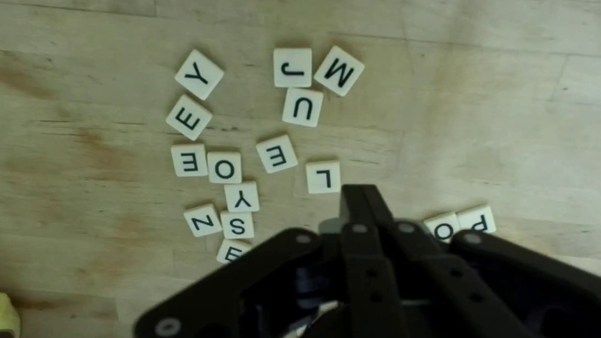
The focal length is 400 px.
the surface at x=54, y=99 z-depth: 21.0 cm
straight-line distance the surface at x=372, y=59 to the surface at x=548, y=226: 14.6 cm
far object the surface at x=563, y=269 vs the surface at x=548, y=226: The surface at x=548, y=226
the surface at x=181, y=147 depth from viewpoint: 21.7 cm
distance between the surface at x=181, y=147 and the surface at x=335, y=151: 8.4 cm
